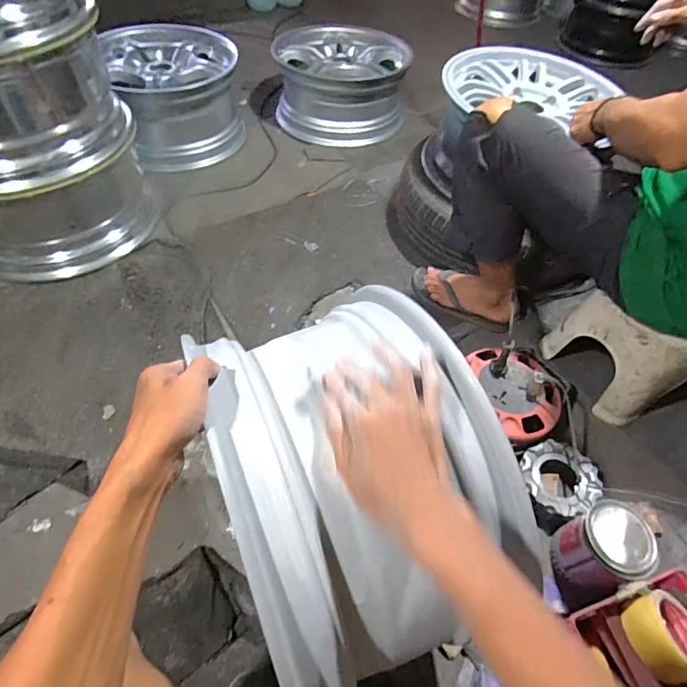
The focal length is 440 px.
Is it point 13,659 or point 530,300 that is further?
point 530,300

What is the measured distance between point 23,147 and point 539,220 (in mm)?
1026

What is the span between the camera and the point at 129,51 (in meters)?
1.333

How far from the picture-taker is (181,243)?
1115 mm

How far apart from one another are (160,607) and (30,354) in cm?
57.2

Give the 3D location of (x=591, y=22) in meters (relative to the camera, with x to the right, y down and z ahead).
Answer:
(1.068, -1.384, 1.917)

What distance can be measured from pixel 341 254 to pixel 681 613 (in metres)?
0.921

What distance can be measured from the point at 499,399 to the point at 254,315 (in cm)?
54.5

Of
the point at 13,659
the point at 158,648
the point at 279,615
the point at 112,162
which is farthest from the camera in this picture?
the point at 112,162

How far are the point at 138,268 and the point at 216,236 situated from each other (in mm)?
200

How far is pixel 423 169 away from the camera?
43.03 inches

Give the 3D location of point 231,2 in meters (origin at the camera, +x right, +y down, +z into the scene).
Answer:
(-0.503, -1.529, 1.995)

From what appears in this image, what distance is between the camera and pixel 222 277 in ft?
3.458

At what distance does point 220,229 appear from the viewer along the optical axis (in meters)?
1.118

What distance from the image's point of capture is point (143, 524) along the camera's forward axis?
309mm

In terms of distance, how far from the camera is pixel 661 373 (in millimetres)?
795

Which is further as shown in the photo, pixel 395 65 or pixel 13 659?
pixel 395 65

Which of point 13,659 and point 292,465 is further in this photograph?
point 292,465

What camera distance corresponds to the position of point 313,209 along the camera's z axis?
1.248 metres

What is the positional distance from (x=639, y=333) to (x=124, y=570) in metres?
0.838

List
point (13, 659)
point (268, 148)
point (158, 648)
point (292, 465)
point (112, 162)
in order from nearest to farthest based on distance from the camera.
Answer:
point (13, 659)
point (292, 465)
point (158, 648)
point (112, 162)
point (268, 148)

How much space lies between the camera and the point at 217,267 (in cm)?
107.1

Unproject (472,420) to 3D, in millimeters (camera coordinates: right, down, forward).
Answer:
(116, 69, 400)
